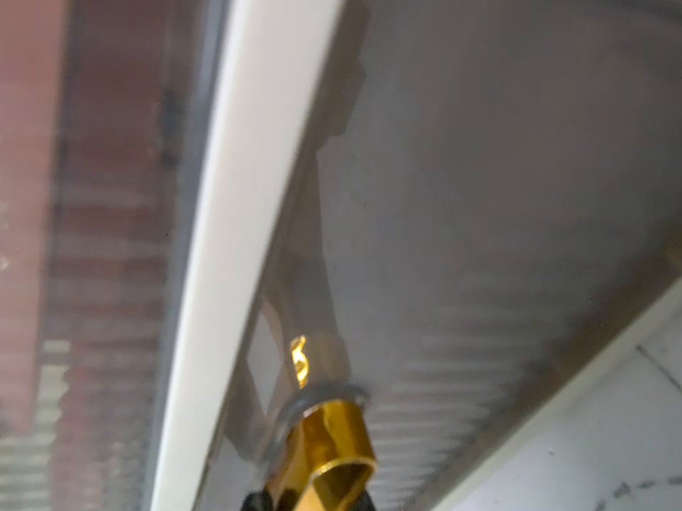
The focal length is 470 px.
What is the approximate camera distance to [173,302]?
5.5cm

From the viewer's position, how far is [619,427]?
0.336 ft

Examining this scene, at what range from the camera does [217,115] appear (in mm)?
41

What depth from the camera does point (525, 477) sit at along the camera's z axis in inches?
4.86

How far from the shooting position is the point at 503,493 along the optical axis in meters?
0.129

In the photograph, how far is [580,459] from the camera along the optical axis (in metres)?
0.110

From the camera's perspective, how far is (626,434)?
0.331ft

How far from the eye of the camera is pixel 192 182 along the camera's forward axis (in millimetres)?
46

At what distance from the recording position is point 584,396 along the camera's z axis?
11.0 cm
